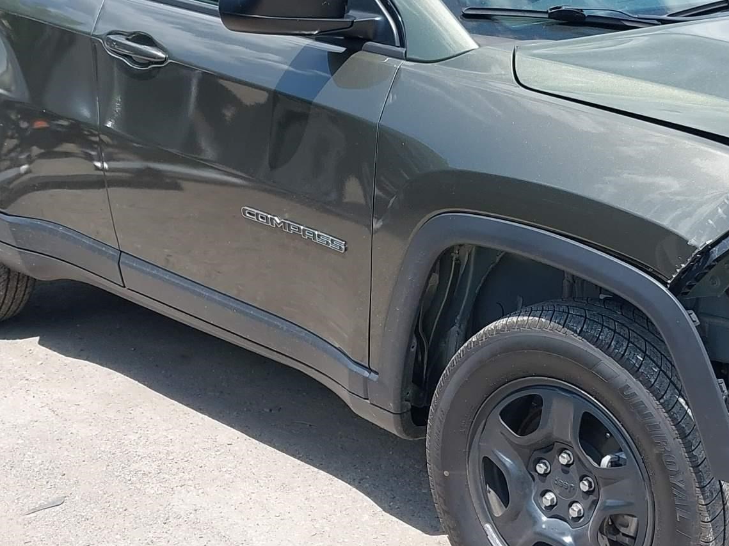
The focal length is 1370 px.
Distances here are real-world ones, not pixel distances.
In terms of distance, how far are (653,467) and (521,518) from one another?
478 mm

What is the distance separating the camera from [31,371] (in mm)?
5241

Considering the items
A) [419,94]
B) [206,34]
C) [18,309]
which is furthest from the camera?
[18,309]

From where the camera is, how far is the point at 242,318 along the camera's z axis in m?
4.07

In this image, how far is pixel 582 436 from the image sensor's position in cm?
321

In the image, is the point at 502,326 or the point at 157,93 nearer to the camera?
the point at 502,326

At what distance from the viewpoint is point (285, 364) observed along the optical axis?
404cm

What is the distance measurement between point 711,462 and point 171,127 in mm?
1997

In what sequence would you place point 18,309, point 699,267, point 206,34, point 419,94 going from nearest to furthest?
point 699,267 < point 419,94 < point 206,34 < point 18,309

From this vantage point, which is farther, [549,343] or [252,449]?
[252,449]

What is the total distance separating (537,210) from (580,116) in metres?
0.24

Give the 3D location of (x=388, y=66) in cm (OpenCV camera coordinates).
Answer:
(6, -53, 352)

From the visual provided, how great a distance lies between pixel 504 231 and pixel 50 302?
328cm

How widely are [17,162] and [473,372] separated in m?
2.22

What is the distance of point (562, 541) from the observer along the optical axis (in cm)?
328

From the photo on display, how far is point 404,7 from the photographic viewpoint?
139 inches

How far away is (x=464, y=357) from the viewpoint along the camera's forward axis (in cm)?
334

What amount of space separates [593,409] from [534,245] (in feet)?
1.31

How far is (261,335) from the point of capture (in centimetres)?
403

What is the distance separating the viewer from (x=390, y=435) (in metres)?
4.62

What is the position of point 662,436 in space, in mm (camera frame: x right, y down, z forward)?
(645, 355, 2931)

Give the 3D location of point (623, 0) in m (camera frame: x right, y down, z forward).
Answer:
(0.72, -0.76, 3.74)
